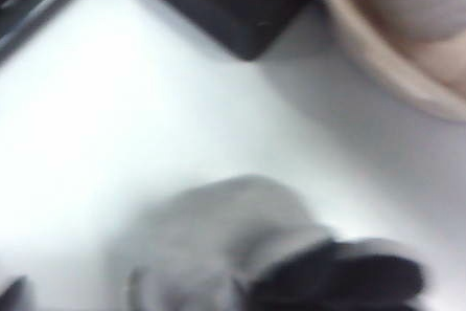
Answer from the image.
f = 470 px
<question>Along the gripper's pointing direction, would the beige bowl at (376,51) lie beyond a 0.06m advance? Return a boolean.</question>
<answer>True</answer>
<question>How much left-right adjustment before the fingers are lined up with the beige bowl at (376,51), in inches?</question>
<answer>Right by 3.0in.</answer>
